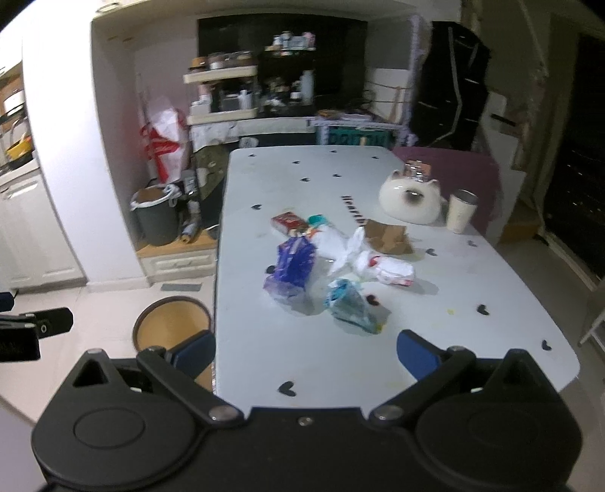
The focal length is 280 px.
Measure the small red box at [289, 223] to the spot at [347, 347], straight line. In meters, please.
0.310 m
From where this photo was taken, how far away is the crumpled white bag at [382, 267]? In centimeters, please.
51.2 cm
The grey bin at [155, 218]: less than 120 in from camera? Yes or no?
yes
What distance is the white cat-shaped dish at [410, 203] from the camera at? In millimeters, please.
669 mm
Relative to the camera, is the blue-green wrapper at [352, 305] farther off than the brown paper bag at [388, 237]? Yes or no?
no
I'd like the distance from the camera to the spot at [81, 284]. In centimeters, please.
137.8 cm
